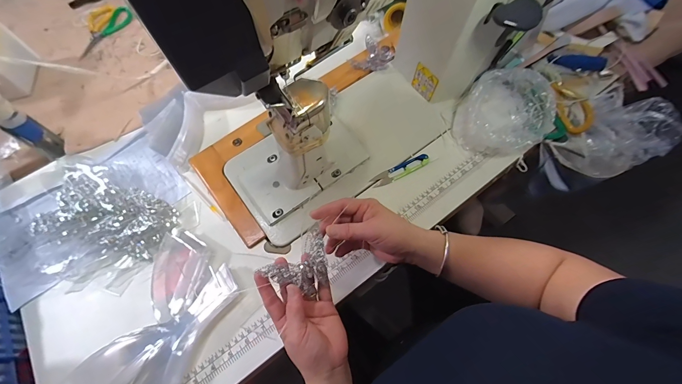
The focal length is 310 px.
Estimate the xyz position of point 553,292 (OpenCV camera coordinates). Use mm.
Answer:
(234, 110, 345)

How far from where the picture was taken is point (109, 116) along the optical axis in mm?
639

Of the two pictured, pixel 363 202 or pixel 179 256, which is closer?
pixel 363 202

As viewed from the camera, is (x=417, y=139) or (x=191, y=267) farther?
(x=417, y=139)

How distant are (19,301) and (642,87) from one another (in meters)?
1.116

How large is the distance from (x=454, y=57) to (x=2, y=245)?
0.767 m

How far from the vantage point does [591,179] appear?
1.813 ft

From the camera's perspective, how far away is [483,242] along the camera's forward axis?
39.3cm

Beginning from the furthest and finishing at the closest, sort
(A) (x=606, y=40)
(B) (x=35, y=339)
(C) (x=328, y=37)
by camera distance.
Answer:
(A) (x=606, y=40) > (B) (x=35, y=339) > (C) (x=328, y=37)

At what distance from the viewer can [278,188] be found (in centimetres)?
49.9

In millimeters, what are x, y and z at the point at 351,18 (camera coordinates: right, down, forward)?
(8, -129, 233)

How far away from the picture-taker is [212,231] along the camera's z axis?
0.495 m

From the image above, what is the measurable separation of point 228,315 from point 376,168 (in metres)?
0.317

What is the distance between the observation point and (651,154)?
0.514m

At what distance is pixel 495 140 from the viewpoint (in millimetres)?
489

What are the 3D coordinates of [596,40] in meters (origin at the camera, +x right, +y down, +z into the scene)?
(0.502, -0.298, 0.616)

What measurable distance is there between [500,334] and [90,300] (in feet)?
1.789

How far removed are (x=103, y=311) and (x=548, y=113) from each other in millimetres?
738

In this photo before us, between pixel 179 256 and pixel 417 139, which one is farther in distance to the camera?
pixel 417 139

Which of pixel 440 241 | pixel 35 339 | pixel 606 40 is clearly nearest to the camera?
pixel 440 241

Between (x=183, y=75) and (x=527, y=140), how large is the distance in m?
0.494

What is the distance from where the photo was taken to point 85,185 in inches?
18.97

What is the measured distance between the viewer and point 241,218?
19.43 inches
